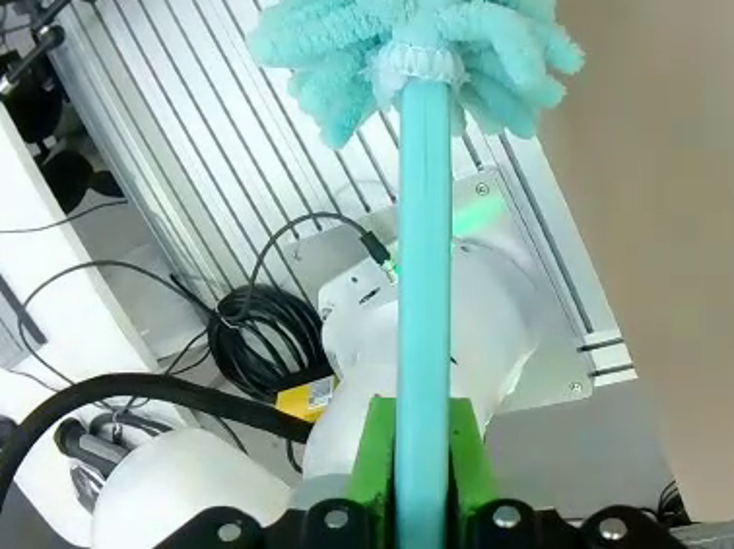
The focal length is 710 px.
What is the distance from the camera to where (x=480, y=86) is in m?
0.13

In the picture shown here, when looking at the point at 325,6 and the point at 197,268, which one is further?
the point at 197,268

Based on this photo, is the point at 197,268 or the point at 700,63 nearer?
the point at 700,63

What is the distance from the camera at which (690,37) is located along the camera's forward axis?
0.33m

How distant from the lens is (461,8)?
0.12 meters

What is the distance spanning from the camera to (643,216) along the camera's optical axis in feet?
1.29

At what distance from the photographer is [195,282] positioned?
2.761 feet

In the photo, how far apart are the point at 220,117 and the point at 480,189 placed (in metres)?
0.28

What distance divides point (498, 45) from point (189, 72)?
24.26 inches

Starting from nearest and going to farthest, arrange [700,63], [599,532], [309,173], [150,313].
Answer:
[599,532], [700,63], [309,173], [150,313]

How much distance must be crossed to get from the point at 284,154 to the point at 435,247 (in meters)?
0.58

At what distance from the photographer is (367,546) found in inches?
3.86

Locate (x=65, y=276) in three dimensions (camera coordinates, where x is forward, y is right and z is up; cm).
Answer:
(79.6, -36.1, -0.6)

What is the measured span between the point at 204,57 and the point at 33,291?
407mm

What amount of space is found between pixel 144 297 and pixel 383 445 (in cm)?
76.7

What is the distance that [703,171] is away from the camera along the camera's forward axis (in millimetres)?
362

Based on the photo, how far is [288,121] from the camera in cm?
65.8

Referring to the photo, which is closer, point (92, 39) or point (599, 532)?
point (599, 532)

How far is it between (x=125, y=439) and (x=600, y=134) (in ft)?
2.48

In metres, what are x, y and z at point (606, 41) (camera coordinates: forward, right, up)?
(0.353, 0.130, 0.125)

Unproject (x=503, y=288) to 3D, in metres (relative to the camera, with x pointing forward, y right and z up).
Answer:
(0.612, 0.120, -0.013)

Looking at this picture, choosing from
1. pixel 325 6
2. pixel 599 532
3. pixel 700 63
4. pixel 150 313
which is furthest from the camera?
pixel 150 313

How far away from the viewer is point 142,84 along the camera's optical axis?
0.71m
